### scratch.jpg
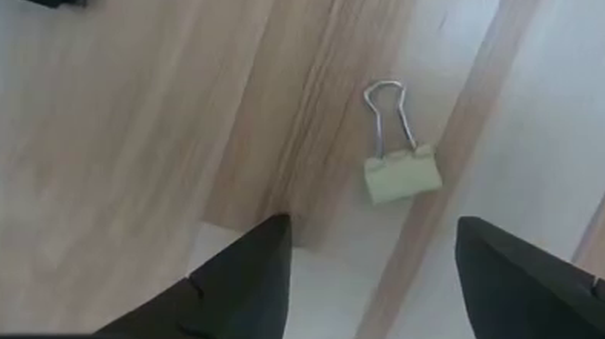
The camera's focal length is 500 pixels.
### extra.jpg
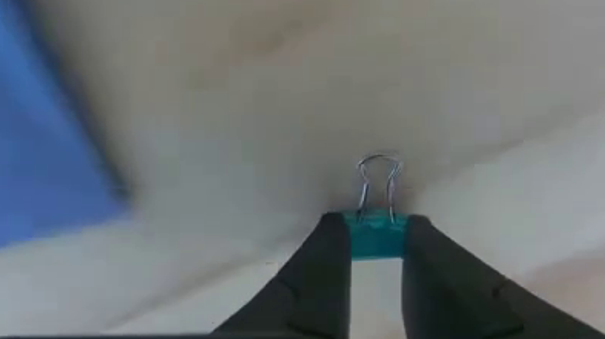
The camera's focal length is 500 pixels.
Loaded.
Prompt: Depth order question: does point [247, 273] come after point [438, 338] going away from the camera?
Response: Yes

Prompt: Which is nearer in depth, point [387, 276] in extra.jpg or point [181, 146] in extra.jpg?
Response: That's point [181, 146] in extra.jpg.

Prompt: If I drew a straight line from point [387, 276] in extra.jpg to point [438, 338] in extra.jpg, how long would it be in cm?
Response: It's about 4.3 cm.

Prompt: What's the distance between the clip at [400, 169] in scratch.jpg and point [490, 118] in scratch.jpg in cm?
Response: I get 2.2 cm.

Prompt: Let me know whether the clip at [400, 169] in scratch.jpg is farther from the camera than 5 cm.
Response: Yes

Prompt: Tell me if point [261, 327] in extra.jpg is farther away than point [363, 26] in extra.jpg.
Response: No

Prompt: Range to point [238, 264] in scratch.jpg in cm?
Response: About 8.2 cm from the camera.

